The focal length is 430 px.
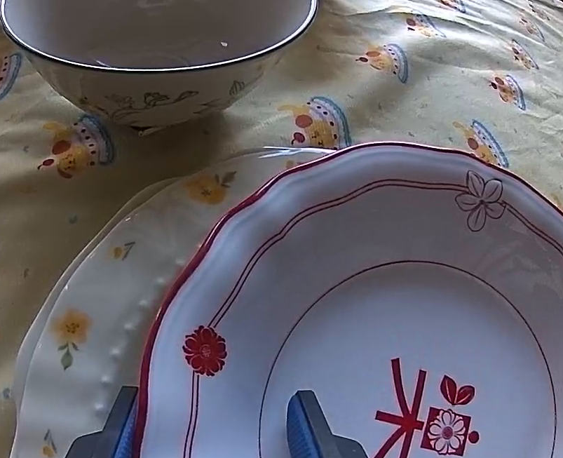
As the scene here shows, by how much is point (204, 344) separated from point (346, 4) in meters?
0.272

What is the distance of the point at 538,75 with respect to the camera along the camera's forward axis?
32.1cm

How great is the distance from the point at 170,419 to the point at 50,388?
0.041 m

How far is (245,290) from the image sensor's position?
4.51 inches

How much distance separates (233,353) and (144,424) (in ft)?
0.101

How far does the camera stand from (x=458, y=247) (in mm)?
142

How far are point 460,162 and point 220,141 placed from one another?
109 mm

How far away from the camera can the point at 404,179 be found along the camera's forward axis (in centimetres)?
13.5

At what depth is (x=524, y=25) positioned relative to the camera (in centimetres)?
36.5

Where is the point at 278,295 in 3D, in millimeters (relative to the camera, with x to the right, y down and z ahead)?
(-1, 19, 122)

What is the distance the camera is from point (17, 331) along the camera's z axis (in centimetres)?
14.0

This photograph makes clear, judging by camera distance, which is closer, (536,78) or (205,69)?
(205,69)

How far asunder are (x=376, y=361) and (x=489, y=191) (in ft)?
0.230

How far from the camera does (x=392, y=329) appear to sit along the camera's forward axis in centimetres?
13.6

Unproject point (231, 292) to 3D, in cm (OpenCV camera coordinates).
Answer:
(-1.3, 1.7, 11.2)

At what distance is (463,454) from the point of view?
121 mm

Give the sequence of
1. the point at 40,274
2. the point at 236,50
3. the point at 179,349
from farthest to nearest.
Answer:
the point at 236,50, the point at 40,274, the point at 179,349

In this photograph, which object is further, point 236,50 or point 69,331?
point 236,50

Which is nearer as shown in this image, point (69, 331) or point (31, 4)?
point (69, 331)

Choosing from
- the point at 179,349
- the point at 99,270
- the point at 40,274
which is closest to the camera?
the point at 179,349

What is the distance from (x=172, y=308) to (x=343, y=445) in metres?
0.053

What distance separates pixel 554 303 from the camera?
13.6cm

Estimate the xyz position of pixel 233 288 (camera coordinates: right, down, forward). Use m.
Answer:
(-0.013, 0.016, 0.112)
